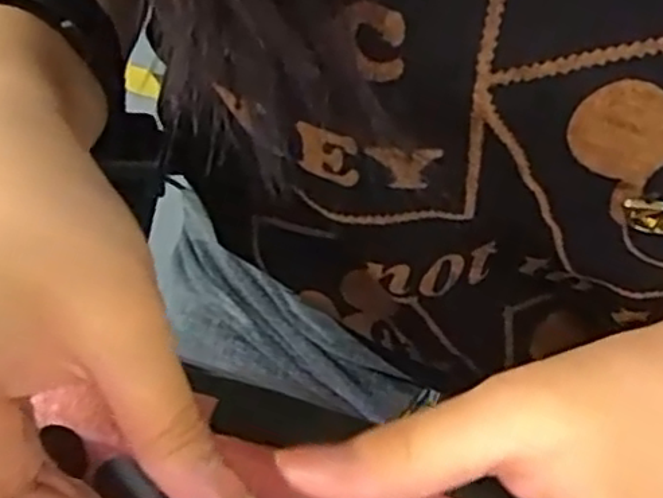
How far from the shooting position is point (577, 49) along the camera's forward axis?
154mm

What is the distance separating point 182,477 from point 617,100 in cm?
12.1

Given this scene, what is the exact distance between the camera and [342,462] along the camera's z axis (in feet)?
0.511

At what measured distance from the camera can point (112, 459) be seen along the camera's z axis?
0.178 meters

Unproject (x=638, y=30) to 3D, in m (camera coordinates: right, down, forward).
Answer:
(0.059, -0.042, 0.147)

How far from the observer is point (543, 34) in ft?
0.510

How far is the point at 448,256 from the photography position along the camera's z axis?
0.233 meters

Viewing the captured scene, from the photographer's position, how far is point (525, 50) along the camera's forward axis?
0.159 meters

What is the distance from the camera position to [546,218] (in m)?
0.201

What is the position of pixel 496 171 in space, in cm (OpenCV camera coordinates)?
(4.2, -1.9, 19.2)

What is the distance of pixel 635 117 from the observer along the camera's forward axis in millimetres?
157

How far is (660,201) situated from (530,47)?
48mm

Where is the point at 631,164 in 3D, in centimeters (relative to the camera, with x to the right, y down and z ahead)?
(6.6, -1.8, 16.7)

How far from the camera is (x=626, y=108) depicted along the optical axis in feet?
0.514
